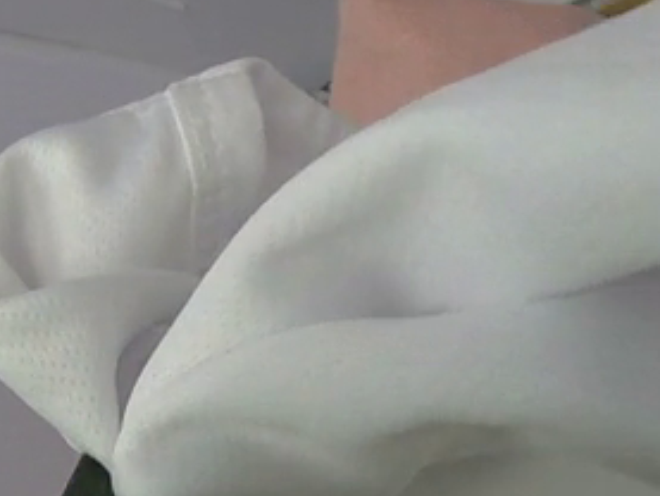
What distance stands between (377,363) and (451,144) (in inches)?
1.11

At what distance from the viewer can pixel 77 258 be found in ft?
0.406

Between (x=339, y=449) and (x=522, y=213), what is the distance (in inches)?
1.44

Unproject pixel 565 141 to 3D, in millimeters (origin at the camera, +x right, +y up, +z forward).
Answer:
(28, 12, 119)

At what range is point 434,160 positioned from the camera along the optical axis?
11.9 cm

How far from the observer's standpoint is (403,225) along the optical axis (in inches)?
4.71

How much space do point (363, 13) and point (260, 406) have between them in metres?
0.204

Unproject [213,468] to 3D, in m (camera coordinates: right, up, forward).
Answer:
(-0.014, -0.027, 0.110)

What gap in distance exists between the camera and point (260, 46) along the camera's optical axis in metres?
0.413

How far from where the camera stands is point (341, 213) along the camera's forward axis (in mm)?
117

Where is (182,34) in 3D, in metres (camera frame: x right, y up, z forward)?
(-0.061, 0.087, 0.387)

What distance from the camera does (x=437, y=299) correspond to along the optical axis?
0.124 meters

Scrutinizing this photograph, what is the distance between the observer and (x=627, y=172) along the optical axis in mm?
119

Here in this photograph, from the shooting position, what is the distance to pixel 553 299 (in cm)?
12.7

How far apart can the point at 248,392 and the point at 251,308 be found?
10mm

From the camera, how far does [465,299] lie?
12.4 centimetres

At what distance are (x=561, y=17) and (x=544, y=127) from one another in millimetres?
165
